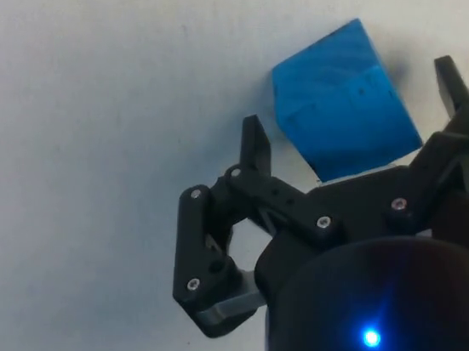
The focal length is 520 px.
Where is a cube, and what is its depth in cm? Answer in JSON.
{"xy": [345, 103], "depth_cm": 21.7}
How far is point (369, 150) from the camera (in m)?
0.232
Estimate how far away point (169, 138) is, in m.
0.283
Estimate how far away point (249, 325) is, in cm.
39.2
